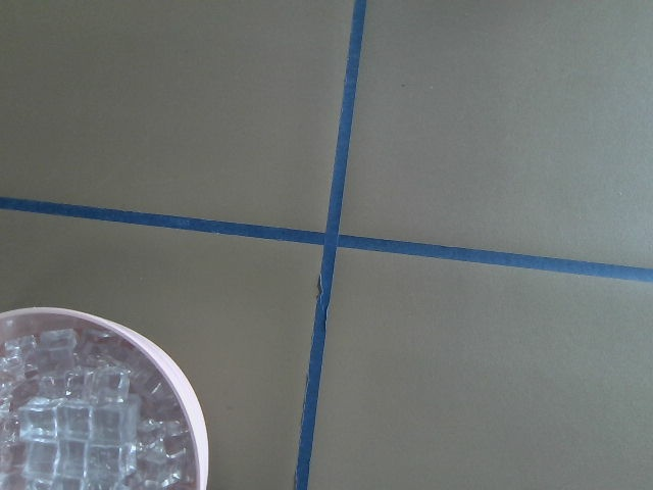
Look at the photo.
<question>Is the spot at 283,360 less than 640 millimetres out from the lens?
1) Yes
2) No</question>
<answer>1</answer>
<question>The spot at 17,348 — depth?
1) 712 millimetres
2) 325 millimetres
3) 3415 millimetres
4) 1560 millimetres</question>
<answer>2</answer>
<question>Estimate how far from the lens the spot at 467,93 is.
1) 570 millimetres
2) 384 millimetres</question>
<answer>2</answer>
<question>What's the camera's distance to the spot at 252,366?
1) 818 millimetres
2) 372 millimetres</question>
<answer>2</answer>
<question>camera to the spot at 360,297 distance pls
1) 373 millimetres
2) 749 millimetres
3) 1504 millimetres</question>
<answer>1</answer>
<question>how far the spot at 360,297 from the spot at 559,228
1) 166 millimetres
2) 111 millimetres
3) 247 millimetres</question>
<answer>1</answer>
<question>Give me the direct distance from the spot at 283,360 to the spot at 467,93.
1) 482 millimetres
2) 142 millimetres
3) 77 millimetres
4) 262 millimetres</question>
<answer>4</answer>
